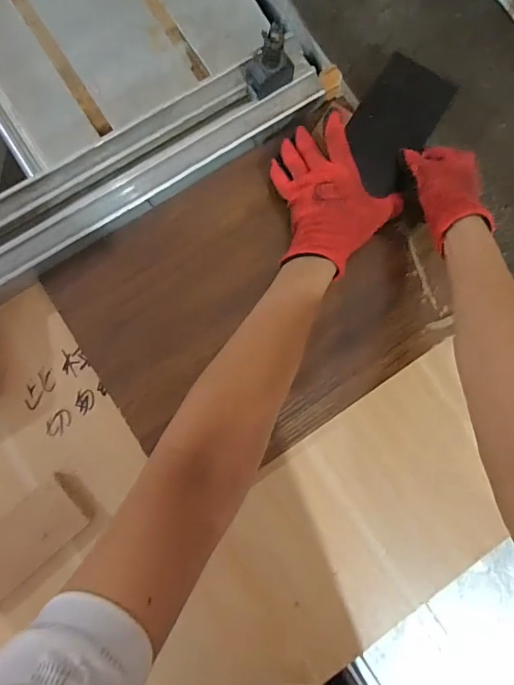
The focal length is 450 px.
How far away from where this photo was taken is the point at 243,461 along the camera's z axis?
367mm

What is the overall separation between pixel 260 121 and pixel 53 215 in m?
0.261

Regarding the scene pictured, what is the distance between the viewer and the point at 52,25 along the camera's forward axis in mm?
557

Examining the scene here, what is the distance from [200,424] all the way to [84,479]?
0.241m

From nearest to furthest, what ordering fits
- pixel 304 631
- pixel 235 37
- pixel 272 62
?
pixel 272 62 → pixel 304 631 → pixel 235 37

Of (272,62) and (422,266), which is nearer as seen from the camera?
(272,62)

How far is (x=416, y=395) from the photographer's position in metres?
0.525

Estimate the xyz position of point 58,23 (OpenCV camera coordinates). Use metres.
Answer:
(-0.258, -0.416, 0.557)

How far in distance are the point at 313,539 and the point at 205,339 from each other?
259 mm

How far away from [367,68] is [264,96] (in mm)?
175

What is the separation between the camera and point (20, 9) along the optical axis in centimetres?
55.9

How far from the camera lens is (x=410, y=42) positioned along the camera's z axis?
0.579m

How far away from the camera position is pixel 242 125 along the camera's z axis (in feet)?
1.684

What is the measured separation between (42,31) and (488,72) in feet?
1.970

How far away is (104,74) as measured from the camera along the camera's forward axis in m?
0.558

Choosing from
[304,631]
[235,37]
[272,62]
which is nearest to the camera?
[272,62]

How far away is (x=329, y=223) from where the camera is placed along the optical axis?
46.7cm

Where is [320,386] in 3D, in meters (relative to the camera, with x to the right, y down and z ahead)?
(0.074, 0.050, 0.526)

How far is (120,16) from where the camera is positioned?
566 mm

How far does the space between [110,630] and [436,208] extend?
440mm

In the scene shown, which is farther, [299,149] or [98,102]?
[98,102]

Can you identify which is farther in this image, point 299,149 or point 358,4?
point 358,4

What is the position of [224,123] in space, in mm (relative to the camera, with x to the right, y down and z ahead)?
(-38, -260, 511)
